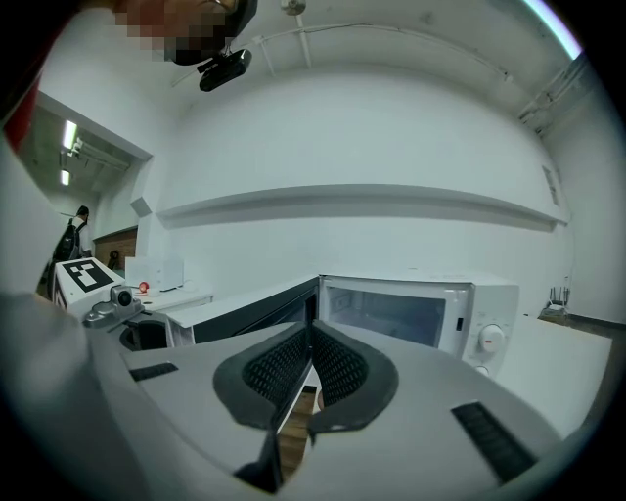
In terms of depth, which comes first from the camera: the surface at (335,313) or the long shelf at (362,201)?

surface at (335,313)

Which is the far one, the surface at (358,244) or the surface at (226,233)?

surface at (226,233)

Of the surface at (194,227) and the surface at (297,123), which lies nearer to the camera?

surface at (297,123)

Please verify whether the lens is less than 1.7 metres from the surface at (295,260). (yes/no)

yes

